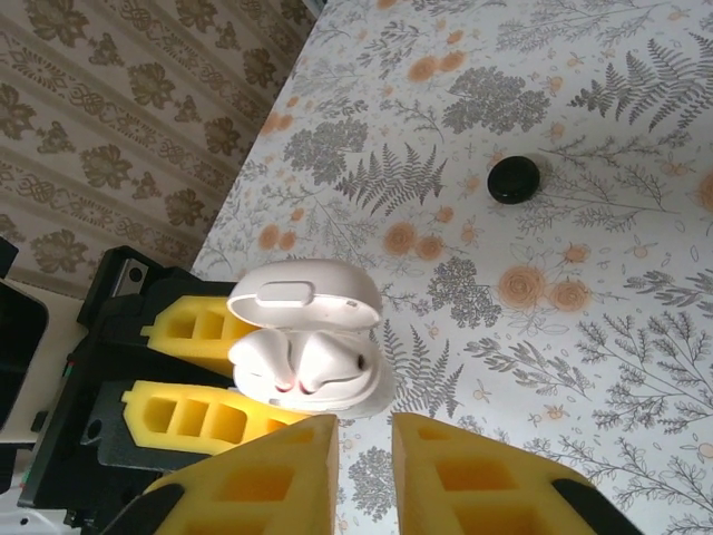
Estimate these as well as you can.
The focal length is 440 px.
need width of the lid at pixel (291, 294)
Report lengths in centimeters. My estimate is 2.0 centimeters.
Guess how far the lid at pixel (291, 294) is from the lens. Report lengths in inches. The camera is 4.4 inches from the lid at pixel (291, 294).
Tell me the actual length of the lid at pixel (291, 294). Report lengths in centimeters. It's about 4.1 centimeters long.
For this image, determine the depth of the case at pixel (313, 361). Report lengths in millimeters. Its depth is about 112 millimeters.
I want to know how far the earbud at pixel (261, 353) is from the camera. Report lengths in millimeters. I'd say 115 millimeters.
